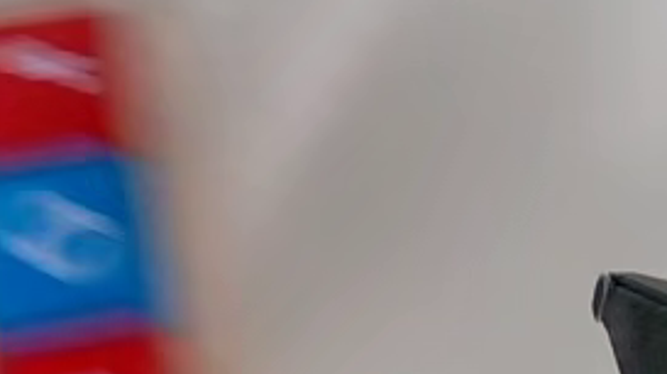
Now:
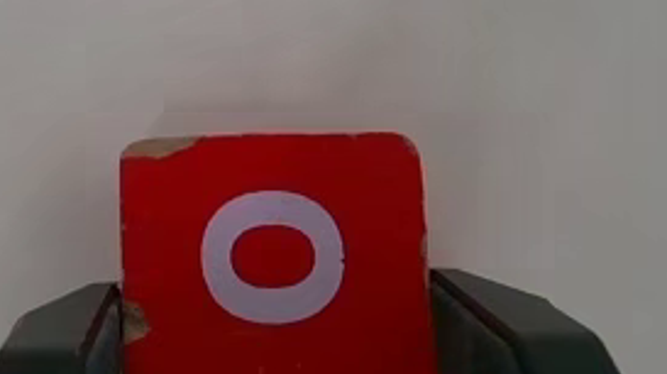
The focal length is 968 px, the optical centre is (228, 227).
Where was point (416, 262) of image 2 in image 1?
on the gripper
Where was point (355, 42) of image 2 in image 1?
out of view
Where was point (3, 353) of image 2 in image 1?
on the gripper
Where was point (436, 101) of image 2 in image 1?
out of view
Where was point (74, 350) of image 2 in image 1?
on the gripper
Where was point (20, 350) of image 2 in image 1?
on the gripper
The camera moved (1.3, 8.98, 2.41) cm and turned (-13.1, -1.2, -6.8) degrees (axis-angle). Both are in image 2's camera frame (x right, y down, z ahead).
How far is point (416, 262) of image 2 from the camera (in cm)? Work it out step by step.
In image 1: it moves with the camera, so can't triangulate
Depth ≈ 9.7 cm
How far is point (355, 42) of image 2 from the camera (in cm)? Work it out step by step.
In image 1: out of view, so can't triangulate
Depth ≈ 12.4 cm
